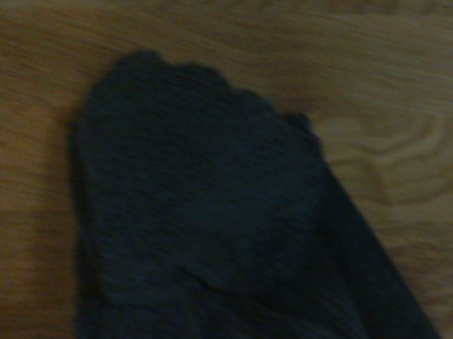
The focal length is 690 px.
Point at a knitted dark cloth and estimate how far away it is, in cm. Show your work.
Location: (247, 309)
Endpoints: (78, 248), (377, 242)
Apparent size = sqrt((377 - 78)**2 + (248 - 242)**2) = 299 px
True size ~ 13.7 cm
Depth = focal length * true size / apparent size = 690 * 13.7 / 299 = 31.6 cm
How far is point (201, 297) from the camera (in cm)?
29.6
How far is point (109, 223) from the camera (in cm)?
29.9
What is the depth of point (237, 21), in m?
0.347
